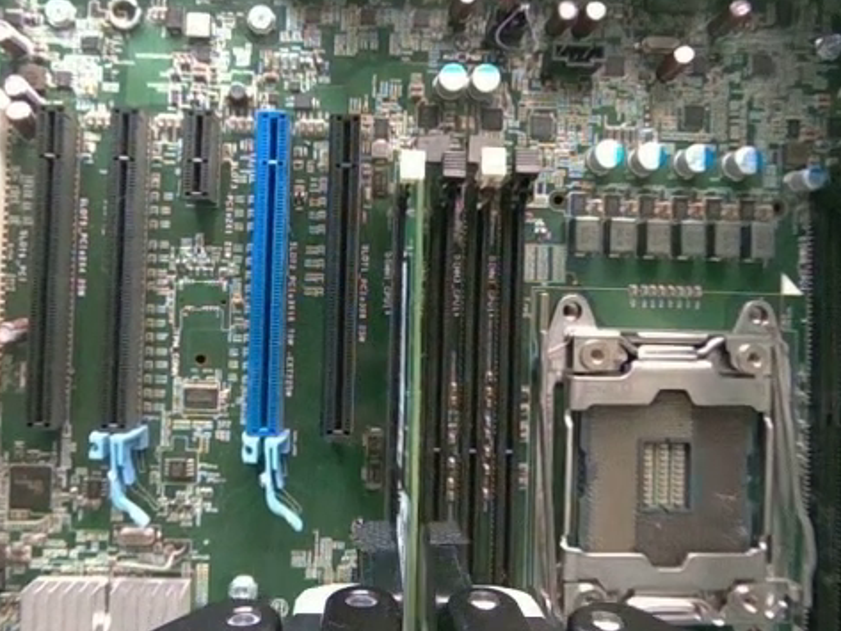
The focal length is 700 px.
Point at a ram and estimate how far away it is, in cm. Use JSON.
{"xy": [413, 383], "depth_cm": 19.0}
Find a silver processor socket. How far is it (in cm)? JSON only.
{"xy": [667, 461], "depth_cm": 20.3}
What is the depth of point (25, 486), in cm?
19.8
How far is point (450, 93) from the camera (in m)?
0.20
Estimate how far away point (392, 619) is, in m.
0.09
